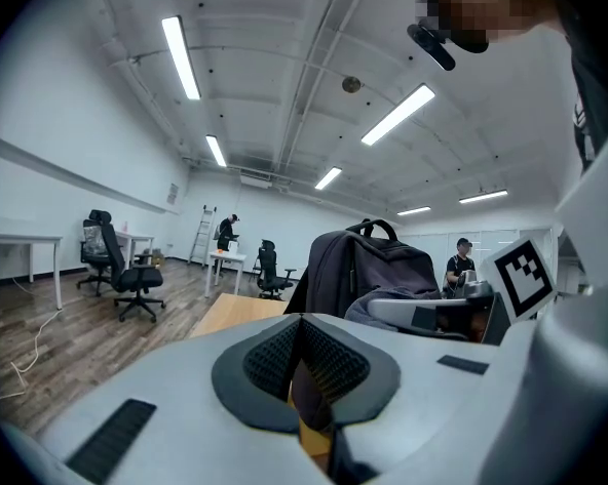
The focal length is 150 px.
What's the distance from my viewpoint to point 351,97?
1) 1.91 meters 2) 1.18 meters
1)
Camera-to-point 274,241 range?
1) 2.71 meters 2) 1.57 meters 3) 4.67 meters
3)
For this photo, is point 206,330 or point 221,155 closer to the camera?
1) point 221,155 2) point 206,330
2)
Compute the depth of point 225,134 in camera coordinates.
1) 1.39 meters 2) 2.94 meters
2)
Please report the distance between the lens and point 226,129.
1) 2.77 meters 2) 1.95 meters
1)
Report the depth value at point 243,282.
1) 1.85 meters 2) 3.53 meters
2)
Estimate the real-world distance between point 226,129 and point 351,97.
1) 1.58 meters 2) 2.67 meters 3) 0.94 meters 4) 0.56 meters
2)
